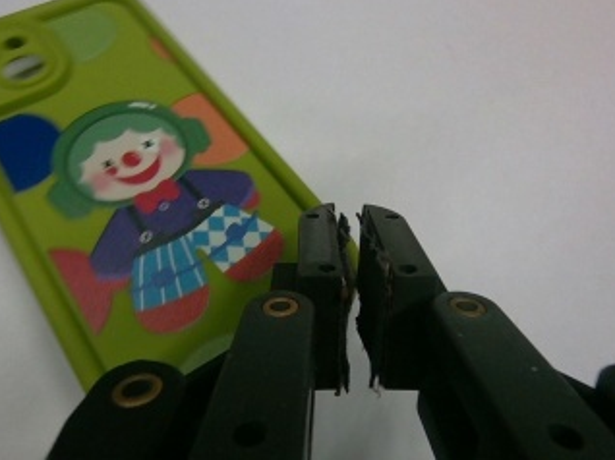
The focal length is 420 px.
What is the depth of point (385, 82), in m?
0.165
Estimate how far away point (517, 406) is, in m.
0.050
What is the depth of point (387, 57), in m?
0.172
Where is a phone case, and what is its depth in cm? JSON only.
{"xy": [147, 200], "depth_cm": 12.0}
